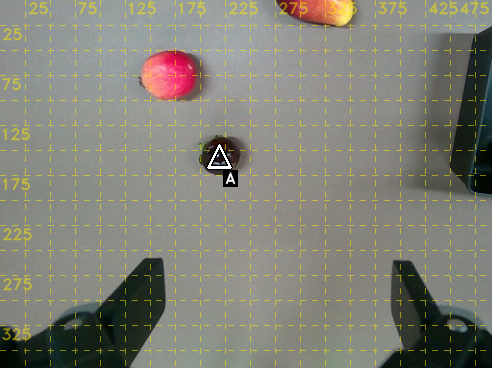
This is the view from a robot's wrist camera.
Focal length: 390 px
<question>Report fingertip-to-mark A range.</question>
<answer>0.444 m, roughly.</answer>
